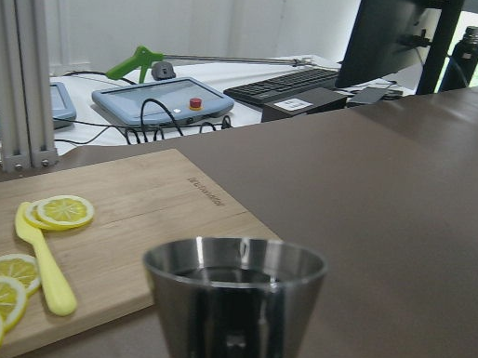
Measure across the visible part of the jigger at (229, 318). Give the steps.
True size ~ 3.5 cm
Opposite edges: (159, 318), (309, 318)
Size in the image = 309 - 159 = 150 px
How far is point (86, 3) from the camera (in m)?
2.39
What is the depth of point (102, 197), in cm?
49.0
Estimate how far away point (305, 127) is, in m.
0.76
